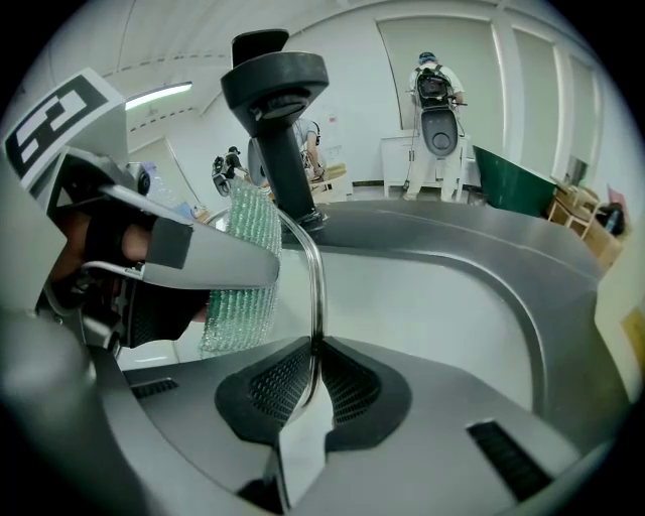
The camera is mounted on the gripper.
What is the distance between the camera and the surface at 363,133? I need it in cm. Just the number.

171.8

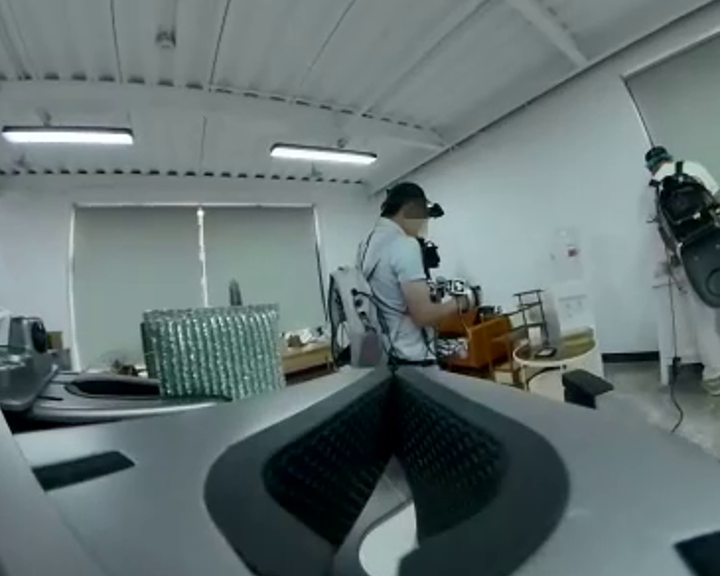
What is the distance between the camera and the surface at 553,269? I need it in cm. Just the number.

218.6

